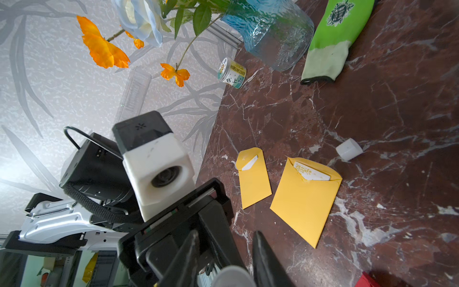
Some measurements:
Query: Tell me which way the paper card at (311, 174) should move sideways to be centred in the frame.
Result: Left.
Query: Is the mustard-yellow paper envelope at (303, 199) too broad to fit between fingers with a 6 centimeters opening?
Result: Yes.
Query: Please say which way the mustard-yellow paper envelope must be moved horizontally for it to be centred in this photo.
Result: Left.
